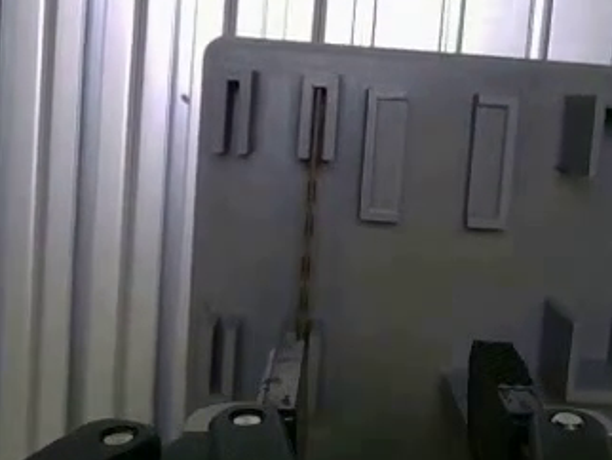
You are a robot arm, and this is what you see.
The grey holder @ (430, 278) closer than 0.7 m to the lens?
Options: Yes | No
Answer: Yes
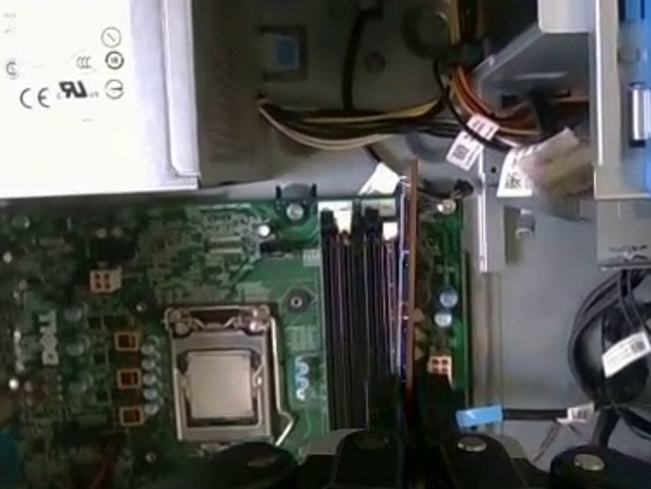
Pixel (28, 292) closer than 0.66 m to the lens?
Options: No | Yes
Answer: Yes
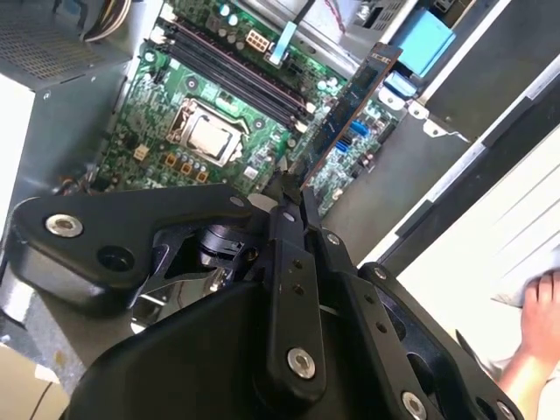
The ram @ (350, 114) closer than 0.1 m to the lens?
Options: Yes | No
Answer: No
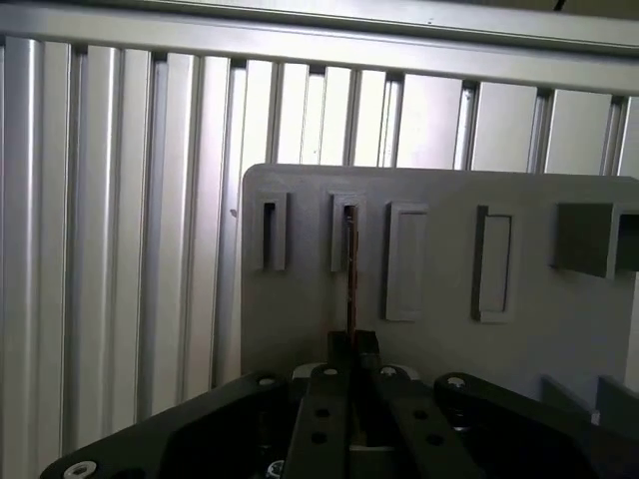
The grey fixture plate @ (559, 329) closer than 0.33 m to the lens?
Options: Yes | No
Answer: Yes
